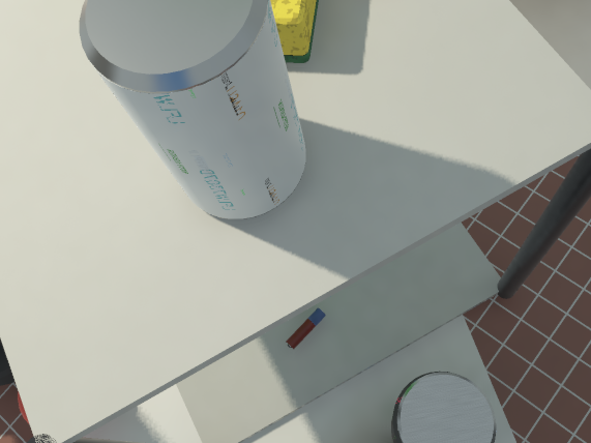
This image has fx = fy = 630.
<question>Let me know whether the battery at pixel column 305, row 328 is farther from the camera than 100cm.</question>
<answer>No</answer>
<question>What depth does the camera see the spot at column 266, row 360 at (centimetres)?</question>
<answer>58.3cm</answer>
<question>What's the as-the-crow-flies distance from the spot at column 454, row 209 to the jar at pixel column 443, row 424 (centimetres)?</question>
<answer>20.3cm</answer>
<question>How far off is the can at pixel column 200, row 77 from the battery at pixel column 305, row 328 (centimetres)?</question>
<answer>40.8cm</answer>
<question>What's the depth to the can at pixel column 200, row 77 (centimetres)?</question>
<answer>19.9cm</answer>
